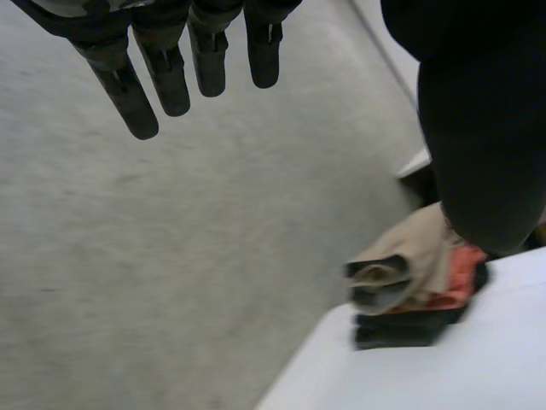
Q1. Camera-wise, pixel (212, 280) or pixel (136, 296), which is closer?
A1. Pixel (136, 296)

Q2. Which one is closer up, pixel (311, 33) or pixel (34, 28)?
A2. Pixel (34, 28)

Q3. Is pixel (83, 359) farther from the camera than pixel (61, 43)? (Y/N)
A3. N

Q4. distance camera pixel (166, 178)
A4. ~31.3 inches

